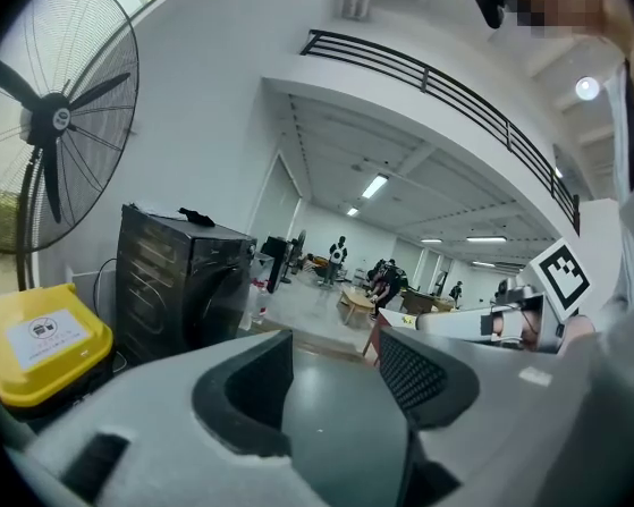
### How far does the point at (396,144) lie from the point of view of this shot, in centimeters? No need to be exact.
It's roughly 201 centimeters from the lens.

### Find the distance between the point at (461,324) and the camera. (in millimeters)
Roughly 125 millimeters from the viewpoint.

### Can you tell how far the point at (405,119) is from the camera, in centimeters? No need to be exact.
Somewhere near 127 centimeters.

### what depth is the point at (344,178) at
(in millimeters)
The point at (344,178) sits about 3835 millimeters away.

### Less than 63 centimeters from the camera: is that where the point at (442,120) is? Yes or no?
No.

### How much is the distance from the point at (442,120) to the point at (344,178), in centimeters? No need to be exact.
They're about 275 centimeters apart.

